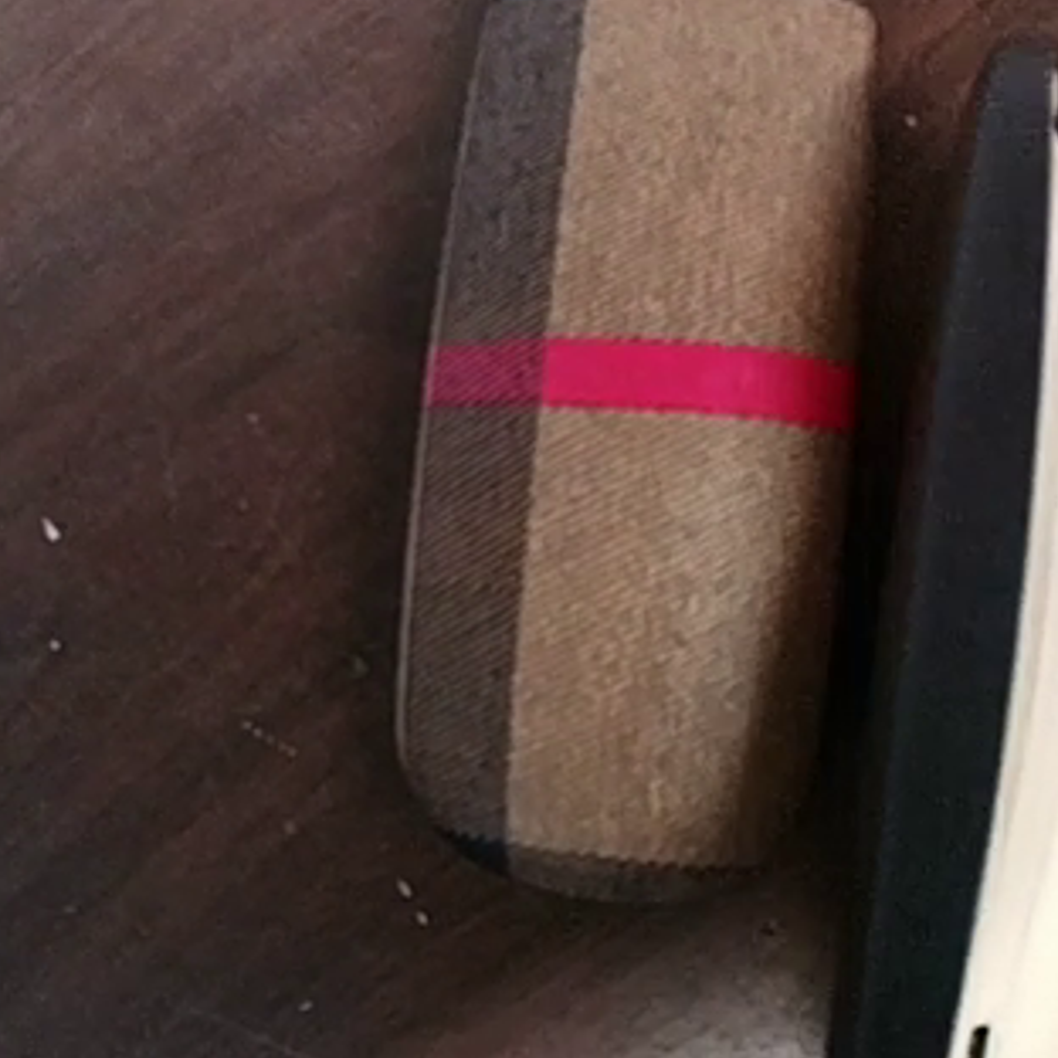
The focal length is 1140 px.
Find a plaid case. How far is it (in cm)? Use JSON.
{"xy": [635, 412], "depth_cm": 14.5}
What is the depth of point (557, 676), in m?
0.149
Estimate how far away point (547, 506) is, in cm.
14.8
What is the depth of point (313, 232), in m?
0.192
